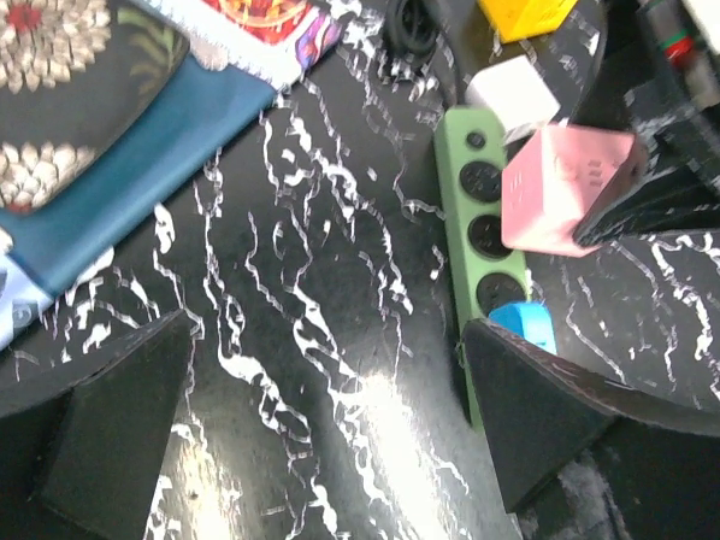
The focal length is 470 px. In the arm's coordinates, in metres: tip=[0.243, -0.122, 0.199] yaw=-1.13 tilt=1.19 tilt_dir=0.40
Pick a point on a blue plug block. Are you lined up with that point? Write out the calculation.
Blue plug block: pixel (525, 318)
Spot straight below the gripper: (305, 372)
Error right in the picture ~ 0.119 m
Error up in the picture ~ 0.023 m
Picture right, in the arm's axes = (cos(yaw), sin(yaw)) = (cos(-1.13), sin(-1.13)) = (0.427, -0.904)
Picture up, in the arm's axes = (-sin(yaw), cos(yaw)) = (0.904, 0.427)
Move = error right * picture right + error up * picture up = 0.119 * (0.427, -0.904) + 0.023 * (0.904, 0.427) = (0.072, -0.098) m
Target = tip + move = (0.243, -0.122) + (0.072, -0.098) = (0.315, -0.220) m
Length of the move = sqrt(0.072**2 + (-0.098)**2) = 0.122 m
Lined up (within 0.02 m)? 0.122 >= 0.02, so no
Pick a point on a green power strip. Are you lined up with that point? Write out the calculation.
Green power strip: pixel (488, 270)
Spot straight below the gripper: (305, 372)
Error right in the picture ~ 0.127 m
Error up in the picture ~ 0.070 m
Picture right, in the arm's axes = (cos(yaw), sin(yaw)) = (cos(-1.13), sin(-1.13)) = (0.427, -0.904)
Picture up, in the arm's axes = (-sin(yaw), cos(yaw)) = (0.904, 0.427)
Move = error right * picture right + error up * picture up = 0.127 * (0.427, -0.904) + 0.070 * (0.904, 0.427) = (0.118, -0.085) m
Target = tip + move = (0.243, -0.122) + (0.118, -0.085) = (0.361, -0.207) m
Length of the move = sqrt(0.118**2 + (-0.085)**2) = 0.145 m
Lined up (within 0.02 m)? 0.145 >= 0.02, so no
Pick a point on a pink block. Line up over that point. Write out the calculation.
Pink block: pixel (564, 168)
Spot straight below the gripper: (305, 372)
Error right in the picture ~ 0.140 m
Error up in the picture ~ 0.107 m
Picture right, in the arm's axes = (cos(yaw), sin(yaw)) = (cos(-1.13), sin(-1.13)) = (0.427, -0.904)
Picture up, in the arm's axes = (-sin(yaw), cos(yaw)) = (0.904, 0.427)
Move = error right * picture right + error up * picture up = 0.140 * (0.427, -0.904) + 0.107 * (0.904, 0.427) = (0.157, -0.081) m
Target = tip + move = (0.243, -0.122) + (0.157, -0.081) = (0.400, -0.203) m
Length of the move = sqrt(0.157**2 + (-0.081)**2) = 0.177 m
Lined up already (within 0.02 m)? 0.177 >= 0.02, so no
